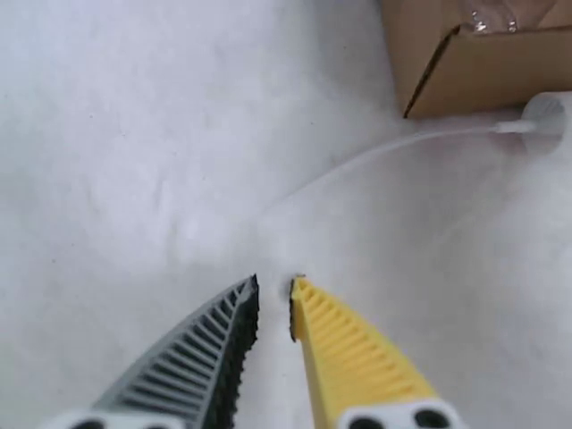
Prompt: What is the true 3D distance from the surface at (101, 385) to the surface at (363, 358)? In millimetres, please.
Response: 106

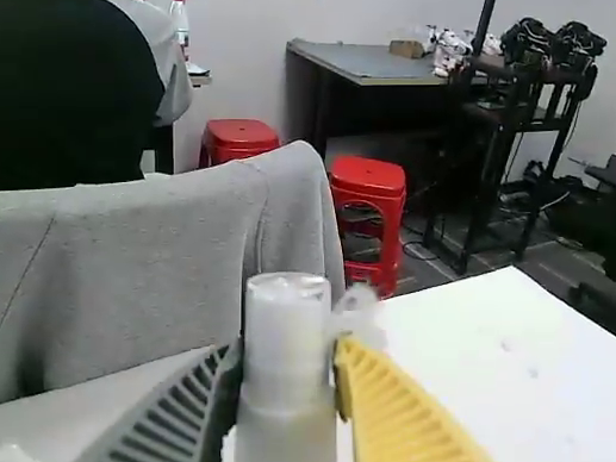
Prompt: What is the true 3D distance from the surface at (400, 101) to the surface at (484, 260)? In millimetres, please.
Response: 888

